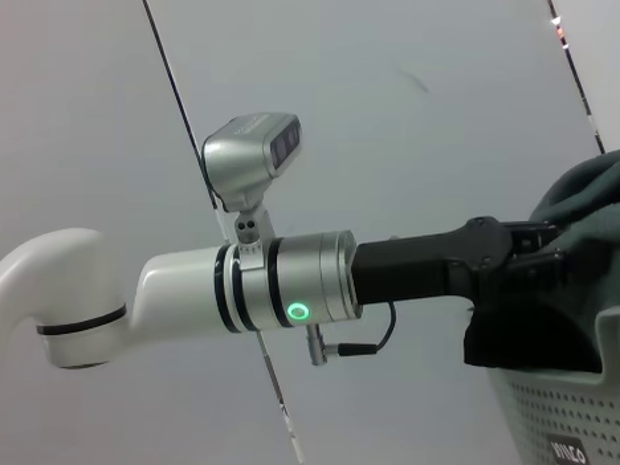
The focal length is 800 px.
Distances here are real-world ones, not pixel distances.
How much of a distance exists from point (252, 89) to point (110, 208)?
0.586 ft

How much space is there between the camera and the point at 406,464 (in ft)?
2.49

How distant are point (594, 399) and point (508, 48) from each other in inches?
18.54

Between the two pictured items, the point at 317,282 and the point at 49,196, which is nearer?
the point at 317,282

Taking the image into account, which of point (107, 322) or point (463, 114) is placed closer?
point (107, 322)

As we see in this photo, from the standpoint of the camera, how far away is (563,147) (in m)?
0.81

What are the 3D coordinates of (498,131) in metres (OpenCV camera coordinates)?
(0.192, -0.103, 0.810)

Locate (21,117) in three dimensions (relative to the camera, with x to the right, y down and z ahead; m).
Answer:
(-0.255, -0.103, 0.732)

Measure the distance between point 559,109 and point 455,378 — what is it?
11.68 inches

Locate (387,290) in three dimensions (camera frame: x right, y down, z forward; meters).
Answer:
(0.046, 0.034, 0.469)

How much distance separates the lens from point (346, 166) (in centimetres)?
79.0

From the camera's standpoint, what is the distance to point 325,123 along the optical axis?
793 millimetres

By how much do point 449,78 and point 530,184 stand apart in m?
0.14

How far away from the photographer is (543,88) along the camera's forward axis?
0.82 meters

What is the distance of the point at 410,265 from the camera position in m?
0.46

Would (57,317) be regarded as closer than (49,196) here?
Yes

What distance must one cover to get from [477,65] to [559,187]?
0.785 feet

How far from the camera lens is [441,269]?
0.46m

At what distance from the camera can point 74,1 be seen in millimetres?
752

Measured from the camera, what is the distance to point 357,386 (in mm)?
764

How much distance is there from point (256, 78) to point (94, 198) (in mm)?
193
